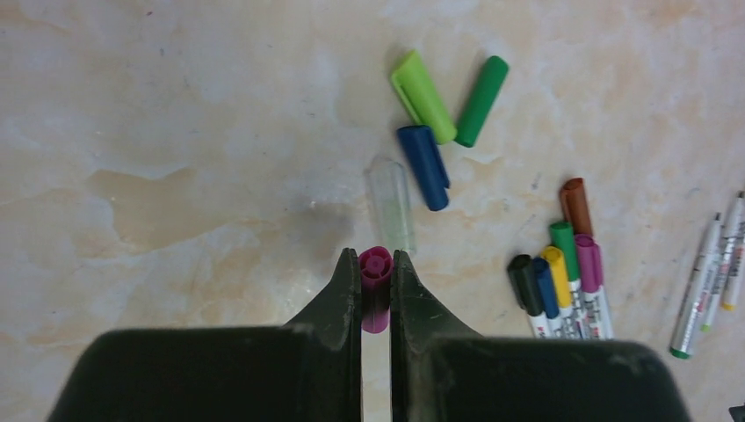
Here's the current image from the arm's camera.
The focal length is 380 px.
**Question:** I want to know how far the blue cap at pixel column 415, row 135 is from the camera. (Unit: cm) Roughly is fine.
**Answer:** 16 cm

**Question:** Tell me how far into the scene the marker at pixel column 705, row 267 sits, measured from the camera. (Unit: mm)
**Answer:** 328 mm

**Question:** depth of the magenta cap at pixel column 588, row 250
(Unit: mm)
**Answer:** 226 mm

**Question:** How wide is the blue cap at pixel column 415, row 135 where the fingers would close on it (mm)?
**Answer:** 14 mm

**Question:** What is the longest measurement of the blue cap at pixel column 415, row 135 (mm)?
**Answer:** 40 mm

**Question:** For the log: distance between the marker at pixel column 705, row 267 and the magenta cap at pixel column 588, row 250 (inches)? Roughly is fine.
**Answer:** 8 in

